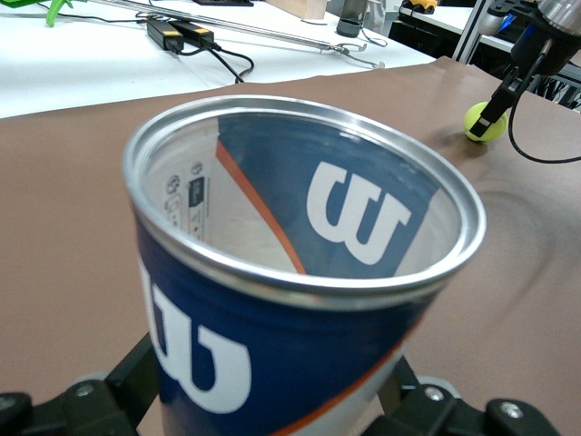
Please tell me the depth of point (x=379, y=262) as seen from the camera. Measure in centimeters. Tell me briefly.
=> Roughly 13.6 cm from the viewpoint.
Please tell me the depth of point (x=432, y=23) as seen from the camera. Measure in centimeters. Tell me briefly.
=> Roughly 160.5 cm from the viewpoint.
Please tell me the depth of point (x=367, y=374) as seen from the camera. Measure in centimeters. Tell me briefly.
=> Roughly 9.5 cm from the viewpoint.
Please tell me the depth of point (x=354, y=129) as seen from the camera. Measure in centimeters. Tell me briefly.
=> Roughly 13.5 cm from the viewpoint.
